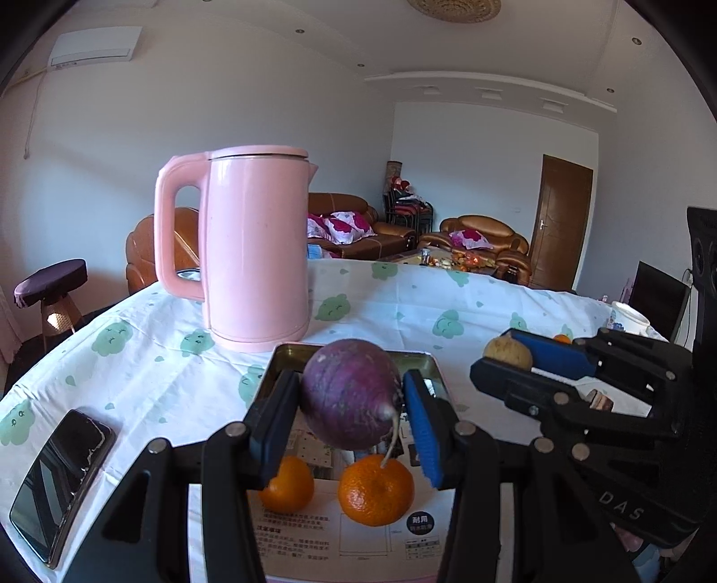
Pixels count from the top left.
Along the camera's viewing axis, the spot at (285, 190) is 26 centimetres out.
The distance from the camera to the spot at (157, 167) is 160 centimetres.
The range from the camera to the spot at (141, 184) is 154 centimetres.
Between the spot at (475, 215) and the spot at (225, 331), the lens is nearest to the spot at (225, 331).
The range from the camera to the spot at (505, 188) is 348 centimetres.
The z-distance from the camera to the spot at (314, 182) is 314 centimetres.
